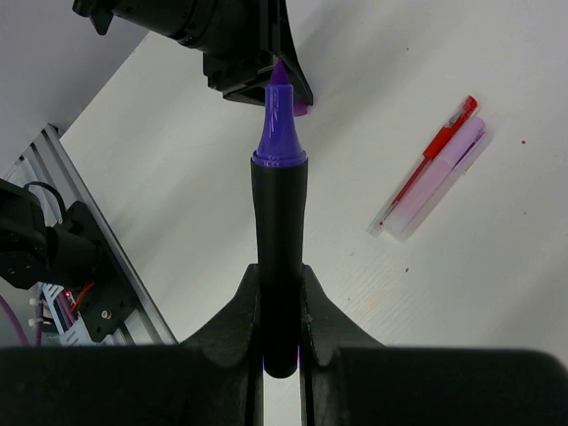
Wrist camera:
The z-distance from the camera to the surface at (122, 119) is 56.1 cm.
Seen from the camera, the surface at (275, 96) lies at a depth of 10.5 cm.
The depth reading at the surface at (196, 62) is 52.7 cm.
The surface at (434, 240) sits 30.9 cm from the camera.
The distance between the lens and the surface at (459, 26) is 36.4 cm.
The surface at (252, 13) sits 31.9 cm from the camera.
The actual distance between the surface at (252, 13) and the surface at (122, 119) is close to 32.0 cm.
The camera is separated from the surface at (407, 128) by 35.3 cm.
